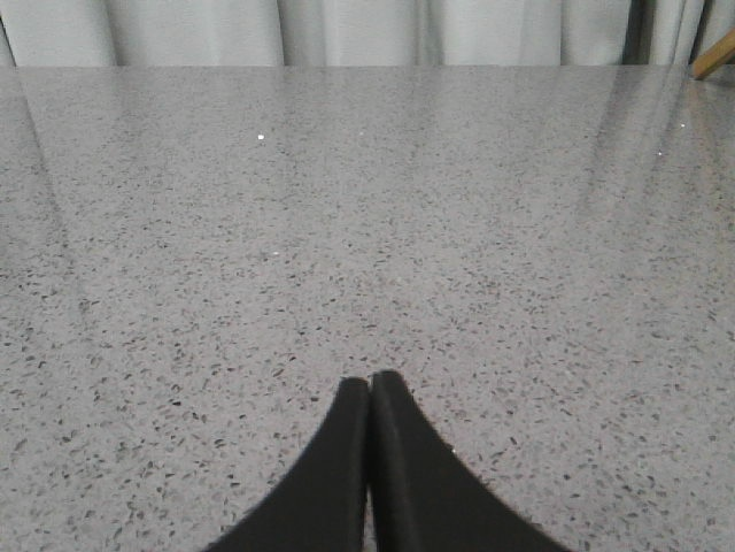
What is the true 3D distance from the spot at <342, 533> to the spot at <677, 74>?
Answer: 64.0 centimetres
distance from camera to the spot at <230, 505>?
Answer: 16.2 centimetres
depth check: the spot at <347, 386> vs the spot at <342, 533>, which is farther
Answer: The spot at <347, 386>
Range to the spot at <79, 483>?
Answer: 16.7 centimetres
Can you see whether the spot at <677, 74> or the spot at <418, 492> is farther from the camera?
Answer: The spot at <677, 74>
